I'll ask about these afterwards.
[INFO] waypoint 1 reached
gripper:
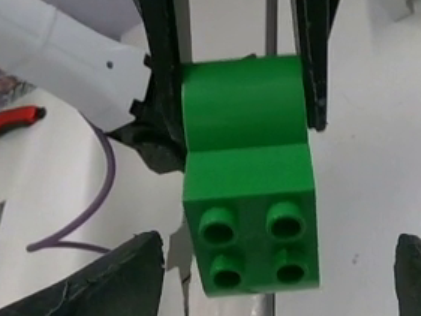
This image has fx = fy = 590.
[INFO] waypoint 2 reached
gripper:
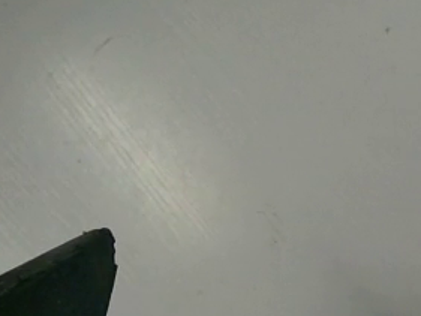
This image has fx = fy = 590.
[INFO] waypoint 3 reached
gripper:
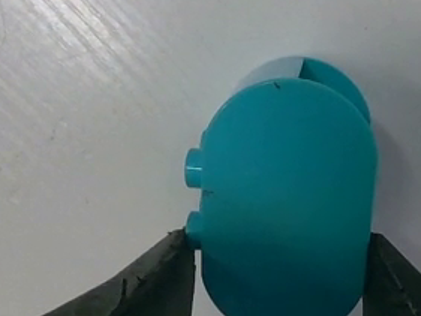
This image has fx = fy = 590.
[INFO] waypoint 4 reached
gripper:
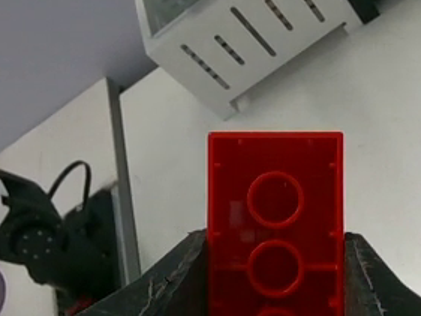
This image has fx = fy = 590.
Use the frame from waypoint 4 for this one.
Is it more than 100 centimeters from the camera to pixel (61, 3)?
no
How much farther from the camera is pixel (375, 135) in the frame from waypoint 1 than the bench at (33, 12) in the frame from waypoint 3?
35.8 centimeters
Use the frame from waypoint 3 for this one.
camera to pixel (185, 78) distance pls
approx. 15.6 centimeters
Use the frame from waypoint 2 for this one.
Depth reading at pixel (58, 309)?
approx. 12.1 centimeters
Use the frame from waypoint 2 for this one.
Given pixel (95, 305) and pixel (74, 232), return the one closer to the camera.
pixel (95, 305)
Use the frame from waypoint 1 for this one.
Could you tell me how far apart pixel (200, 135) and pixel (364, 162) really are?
approx. 38.5 centimeters
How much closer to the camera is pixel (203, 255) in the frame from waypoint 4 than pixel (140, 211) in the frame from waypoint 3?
4.0 centimeters
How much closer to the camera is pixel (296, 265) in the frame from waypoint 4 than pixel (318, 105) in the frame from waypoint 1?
2.3 centimeters
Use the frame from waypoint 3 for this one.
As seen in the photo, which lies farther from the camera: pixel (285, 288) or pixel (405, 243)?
pixel (405, 243)
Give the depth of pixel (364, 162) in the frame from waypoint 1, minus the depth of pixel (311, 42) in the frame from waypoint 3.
36.5 centimeters
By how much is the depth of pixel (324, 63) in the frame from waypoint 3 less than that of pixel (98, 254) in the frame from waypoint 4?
50.9 centimeters
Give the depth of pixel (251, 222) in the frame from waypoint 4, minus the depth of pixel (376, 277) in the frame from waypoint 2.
-25.0 centimeters
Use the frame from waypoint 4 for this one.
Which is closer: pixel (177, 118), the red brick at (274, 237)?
the red brick at (274, 237)
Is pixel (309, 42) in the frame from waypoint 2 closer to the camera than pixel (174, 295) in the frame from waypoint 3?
no
